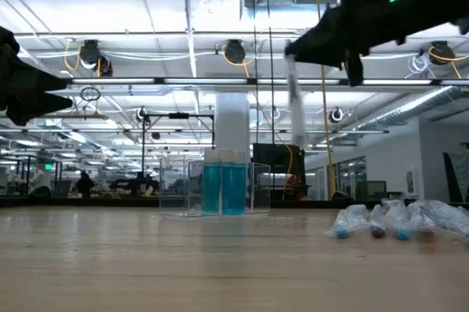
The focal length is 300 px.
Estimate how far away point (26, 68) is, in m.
0.378
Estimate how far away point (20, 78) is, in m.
0.376
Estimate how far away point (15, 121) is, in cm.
45.8
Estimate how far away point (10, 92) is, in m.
0.371
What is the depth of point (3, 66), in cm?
35.3
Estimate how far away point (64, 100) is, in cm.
45.4
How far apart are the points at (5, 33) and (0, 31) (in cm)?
0.7
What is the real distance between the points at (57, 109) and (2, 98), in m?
0.070
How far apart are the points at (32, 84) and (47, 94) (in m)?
0.077
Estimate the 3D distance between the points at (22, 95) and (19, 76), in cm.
8.5
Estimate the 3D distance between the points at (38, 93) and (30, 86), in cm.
8.2
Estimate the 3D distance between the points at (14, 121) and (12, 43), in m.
0.116
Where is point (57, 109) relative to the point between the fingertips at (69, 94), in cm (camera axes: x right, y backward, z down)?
-2.7, -2.0, 1.7
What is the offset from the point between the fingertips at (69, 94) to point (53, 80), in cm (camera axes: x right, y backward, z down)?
-0.5, 3.8, -1.1
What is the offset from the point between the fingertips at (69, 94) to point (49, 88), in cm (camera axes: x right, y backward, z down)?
-0.7, 4.2, 0.1
